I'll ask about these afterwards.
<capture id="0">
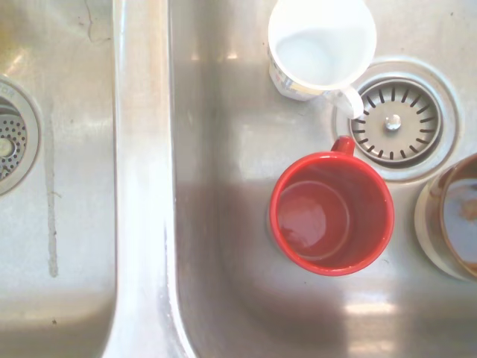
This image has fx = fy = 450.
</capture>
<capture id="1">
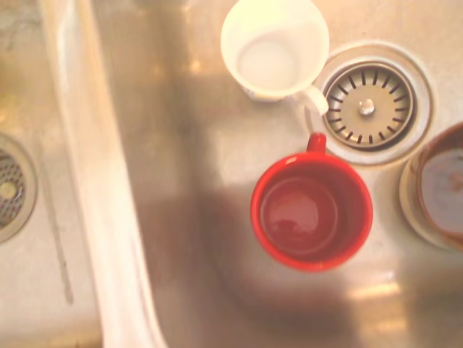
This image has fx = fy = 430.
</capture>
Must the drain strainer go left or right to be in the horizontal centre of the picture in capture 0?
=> Left.
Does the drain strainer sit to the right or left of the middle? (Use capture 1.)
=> Left.
